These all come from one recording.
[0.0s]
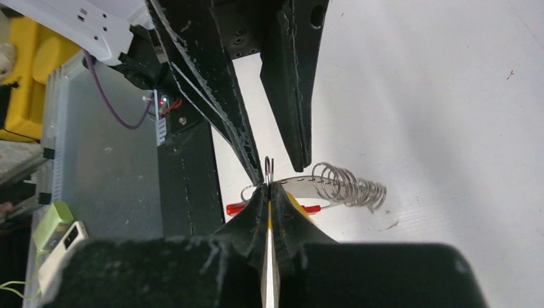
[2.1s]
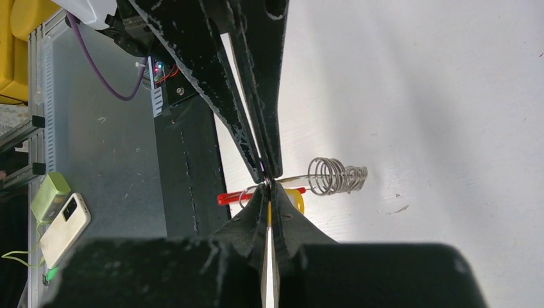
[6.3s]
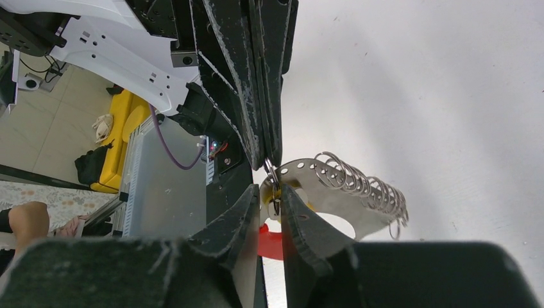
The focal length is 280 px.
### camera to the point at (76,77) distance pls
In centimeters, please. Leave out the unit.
272.9

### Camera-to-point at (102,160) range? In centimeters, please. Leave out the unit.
237.2

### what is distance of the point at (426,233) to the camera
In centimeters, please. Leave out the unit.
30.9

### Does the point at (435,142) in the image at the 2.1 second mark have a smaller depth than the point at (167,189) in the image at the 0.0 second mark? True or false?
True

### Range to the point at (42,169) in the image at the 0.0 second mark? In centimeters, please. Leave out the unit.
74.0

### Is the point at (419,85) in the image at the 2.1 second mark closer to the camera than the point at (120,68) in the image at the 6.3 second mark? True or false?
True

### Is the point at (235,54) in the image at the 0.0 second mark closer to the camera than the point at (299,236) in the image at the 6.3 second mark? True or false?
False

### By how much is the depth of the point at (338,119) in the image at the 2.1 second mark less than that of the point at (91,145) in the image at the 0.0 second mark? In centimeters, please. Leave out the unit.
29.7

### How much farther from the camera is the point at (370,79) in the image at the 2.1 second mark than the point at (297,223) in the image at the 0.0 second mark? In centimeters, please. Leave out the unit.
26.8

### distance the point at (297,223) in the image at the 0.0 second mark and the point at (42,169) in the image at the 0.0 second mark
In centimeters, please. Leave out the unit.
90.4

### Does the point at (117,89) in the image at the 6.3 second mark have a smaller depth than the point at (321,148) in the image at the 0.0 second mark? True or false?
False

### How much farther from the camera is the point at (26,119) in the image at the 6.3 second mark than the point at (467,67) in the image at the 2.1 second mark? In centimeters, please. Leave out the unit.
197.2

